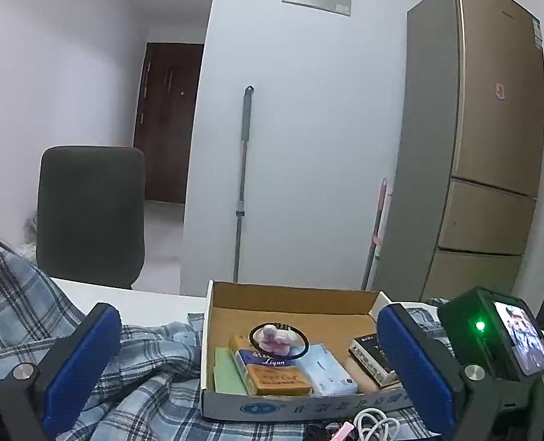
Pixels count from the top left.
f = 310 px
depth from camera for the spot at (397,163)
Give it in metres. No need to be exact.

1.38 metres.

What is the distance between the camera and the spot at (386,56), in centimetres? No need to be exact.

125 centimetres.

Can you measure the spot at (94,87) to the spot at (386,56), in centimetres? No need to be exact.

255 centimetres.

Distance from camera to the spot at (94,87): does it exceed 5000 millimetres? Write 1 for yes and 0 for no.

0

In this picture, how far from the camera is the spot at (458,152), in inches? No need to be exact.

35 inches.

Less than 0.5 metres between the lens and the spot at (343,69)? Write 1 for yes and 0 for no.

0

